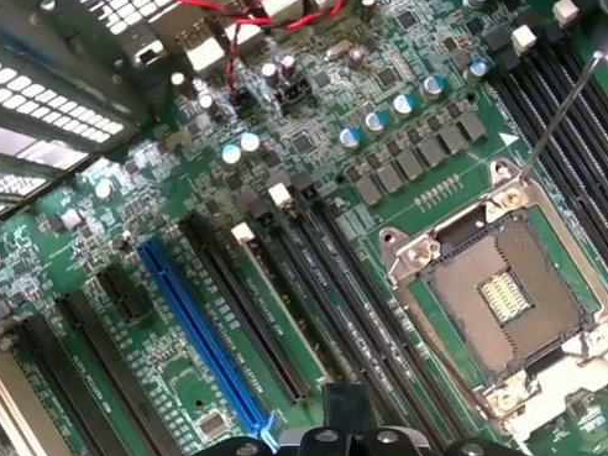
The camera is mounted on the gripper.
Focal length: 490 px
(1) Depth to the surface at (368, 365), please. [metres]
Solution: About 0.208 metres
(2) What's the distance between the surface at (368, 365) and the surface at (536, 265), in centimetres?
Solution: About 8.3 centimetres
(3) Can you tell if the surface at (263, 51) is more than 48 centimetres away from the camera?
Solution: No
